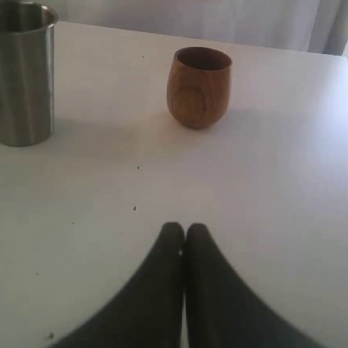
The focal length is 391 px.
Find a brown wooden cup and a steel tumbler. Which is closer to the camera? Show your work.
Brown wooden cup: at (199, 88), depth ≈ 41.7 cm
Steel tumbler: at (7, 73), depth ≈ 33.6 cm
Comparison: 33.6 < 41.7
Closer: steel tumbler
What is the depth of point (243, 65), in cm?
65.3
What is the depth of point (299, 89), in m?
0.598
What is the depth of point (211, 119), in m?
0.448
